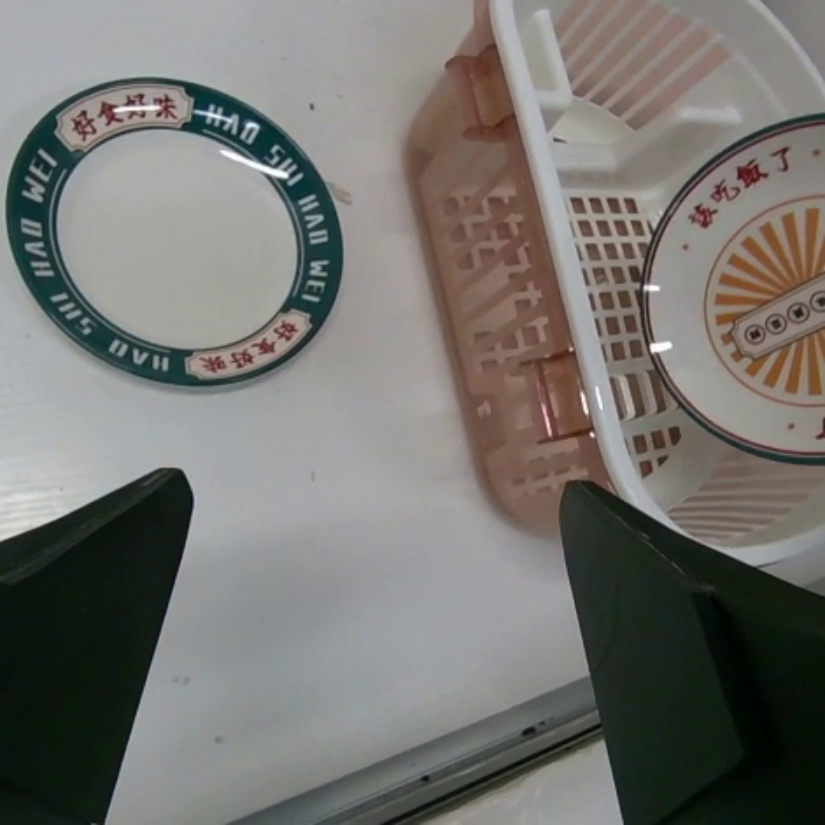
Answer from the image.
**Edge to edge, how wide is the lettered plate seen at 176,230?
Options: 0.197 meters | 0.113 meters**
0.197 meters

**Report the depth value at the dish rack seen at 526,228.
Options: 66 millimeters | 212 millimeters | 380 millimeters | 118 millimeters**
380 millimeters

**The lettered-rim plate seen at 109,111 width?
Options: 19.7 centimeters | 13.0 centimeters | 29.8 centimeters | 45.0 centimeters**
19.7 centimeters

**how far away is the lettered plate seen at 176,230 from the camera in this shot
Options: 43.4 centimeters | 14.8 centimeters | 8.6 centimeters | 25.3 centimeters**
43.4 centimeters

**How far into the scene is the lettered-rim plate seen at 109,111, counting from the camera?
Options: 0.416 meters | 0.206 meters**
0.416 meters

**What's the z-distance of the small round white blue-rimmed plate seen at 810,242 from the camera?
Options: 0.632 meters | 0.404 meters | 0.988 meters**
0.404 meters

